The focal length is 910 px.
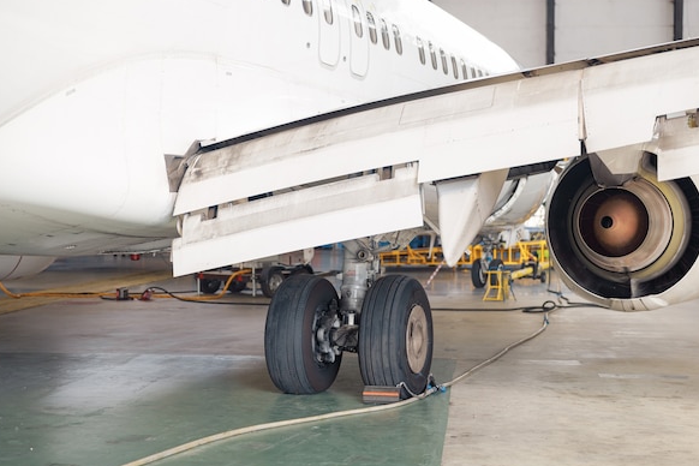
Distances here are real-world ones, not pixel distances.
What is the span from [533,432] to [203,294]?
38.5 feet

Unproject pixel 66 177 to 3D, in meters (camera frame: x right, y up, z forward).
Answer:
(-1.52, 0.30, 4.88)

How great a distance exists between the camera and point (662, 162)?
15.7 feet

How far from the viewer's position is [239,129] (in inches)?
237

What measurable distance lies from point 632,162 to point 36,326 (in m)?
8.48

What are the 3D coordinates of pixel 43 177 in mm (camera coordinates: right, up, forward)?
(-1614, 295, 4803)

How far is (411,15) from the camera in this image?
9666 mm

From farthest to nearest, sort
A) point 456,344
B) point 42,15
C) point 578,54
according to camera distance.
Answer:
point 578,54 > point 456,344 > point 42,15

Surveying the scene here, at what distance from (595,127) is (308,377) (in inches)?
120

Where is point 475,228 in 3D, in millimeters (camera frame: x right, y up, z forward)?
(735, 25, 5329)

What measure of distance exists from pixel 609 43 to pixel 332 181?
22.7 meters

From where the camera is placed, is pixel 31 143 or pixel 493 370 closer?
pixel 31 143

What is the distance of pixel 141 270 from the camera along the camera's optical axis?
2502 centimetres

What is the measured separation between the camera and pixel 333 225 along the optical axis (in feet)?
16.9

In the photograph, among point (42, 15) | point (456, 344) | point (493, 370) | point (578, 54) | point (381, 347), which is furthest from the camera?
point (578, 54)

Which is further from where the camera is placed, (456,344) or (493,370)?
(456,344)

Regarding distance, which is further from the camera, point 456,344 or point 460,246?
point 456,344

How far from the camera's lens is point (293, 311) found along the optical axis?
681 centimetres

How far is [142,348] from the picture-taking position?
31.2 ft

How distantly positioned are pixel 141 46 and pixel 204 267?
1.33 m

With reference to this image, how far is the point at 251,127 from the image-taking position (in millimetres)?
6175

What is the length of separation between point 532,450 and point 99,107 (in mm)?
3109

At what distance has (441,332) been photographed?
10.9m
